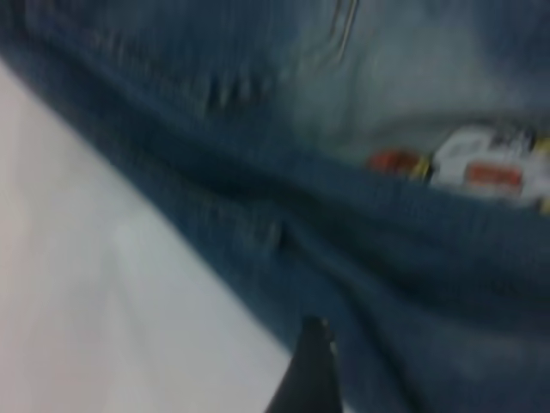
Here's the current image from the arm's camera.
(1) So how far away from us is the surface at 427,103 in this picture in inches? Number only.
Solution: 8.9
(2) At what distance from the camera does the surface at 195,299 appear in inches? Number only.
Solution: 9.7
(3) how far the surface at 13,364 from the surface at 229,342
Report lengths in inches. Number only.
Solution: 5.0
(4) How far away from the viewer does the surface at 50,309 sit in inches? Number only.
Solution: 11.0
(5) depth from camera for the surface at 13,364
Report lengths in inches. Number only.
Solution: 11.1
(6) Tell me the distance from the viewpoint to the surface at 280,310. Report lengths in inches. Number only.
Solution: 8.8
